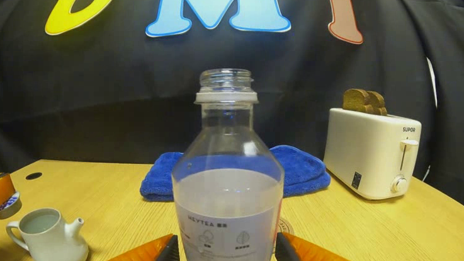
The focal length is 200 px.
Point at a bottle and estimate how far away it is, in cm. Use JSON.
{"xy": [228, 198], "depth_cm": 8.4}
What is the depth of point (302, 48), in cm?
41.1
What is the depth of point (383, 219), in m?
0.227
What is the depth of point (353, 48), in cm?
42.5
